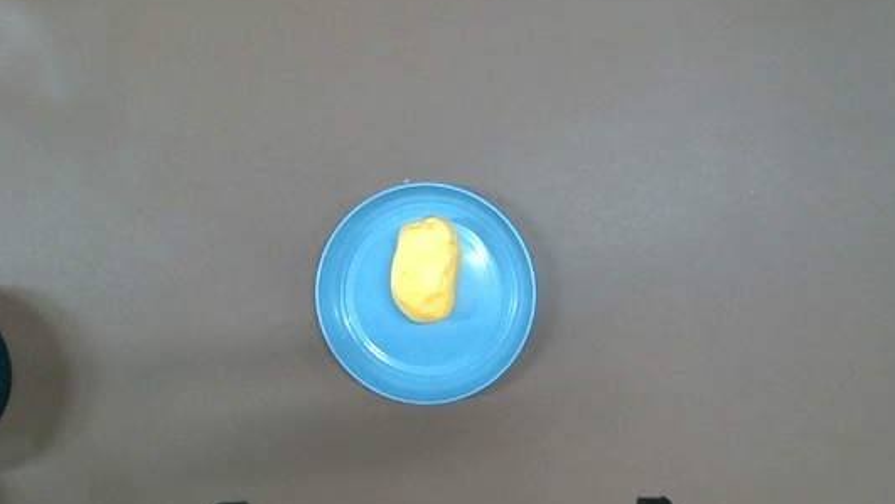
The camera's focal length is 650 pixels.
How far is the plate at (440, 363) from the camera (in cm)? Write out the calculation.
Physical size ≈ 19.9 cm
Opposite edges: (425, 182), (425, 403)
Apparent size = 403 - 182 = 221 px
Depth = focal length × physical size / apparent size = 650 × 19.9 / 221 = 58.5 cm
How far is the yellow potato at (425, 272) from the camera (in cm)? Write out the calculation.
Physical size ≈ 9.0 cm
Opposite edges: (425, 218), (425, 322)
Apparent size = 322 - 218 = 104 px
Depth = focal length × physical size / apparent size = 650 × 9.0 / 104 = 56.2 cm
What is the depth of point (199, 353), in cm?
61.8
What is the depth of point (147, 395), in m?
0.62
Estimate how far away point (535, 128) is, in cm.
59.7
